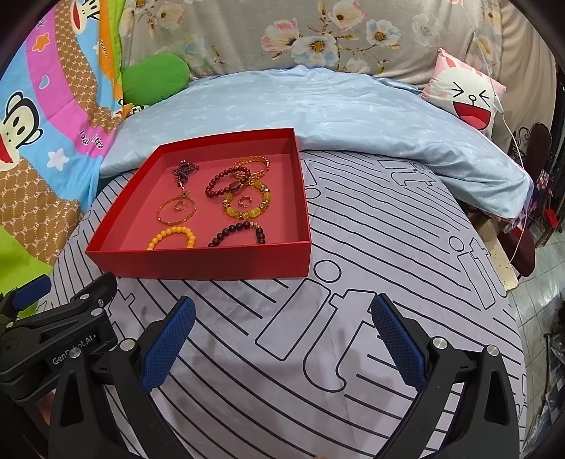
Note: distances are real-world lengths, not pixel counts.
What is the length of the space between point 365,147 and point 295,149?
14.2 cm

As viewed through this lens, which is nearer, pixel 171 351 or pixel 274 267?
pixel 171 351

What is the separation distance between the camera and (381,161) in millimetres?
332

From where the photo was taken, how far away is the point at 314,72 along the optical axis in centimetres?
76.3

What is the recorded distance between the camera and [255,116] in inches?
15.83

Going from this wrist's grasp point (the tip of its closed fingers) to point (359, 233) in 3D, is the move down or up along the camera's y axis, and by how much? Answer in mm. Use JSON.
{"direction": "up", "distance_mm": 41}

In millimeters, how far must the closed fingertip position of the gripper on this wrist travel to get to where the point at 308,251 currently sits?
48

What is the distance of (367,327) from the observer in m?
0.162

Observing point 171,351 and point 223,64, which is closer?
point 171,351

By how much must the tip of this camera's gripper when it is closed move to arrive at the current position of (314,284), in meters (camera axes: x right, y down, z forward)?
(0.026, 0.006, 0.063)

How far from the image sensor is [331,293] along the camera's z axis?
186 millimetres

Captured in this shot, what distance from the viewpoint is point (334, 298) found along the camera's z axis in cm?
18.2

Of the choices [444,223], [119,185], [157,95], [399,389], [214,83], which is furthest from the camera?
[214,83]

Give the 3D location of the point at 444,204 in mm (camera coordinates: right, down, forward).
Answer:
(240, -50, 261)

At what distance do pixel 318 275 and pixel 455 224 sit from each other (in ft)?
0.694

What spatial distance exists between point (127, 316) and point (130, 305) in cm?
1.3

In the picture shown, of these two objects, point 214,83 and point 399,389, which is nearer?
point 399,389

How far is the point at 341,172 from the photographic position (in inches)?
12.07

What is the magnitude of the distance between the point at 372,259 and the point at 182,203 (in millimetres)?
250

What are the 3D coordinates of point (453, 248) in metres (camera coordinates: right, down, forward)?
(0.205, 0.013, 0.205)

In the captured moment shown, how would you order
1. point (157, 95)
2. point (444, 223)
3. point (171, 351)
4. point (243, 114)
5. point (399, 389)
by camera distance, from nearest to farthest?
point (171, 351) < point (399, 389) < point (444, 223) < point (243, 114) < point (157, 95)

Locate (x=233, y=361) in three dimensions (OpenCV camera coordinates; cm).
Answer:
(-3.9, 9.8, 15.0)

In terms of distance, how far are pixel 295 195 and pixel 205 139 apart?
18.5 centimetres

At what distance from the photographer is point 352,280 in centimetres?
19.2

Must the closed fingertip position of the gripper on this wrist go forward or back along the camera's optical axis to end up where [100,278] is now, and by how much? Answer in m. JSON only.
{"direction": "back", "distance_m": 0.020}

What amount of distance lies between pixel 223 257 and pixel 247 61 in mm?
1050

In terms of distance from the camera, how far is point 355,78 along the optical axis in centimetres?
72.2
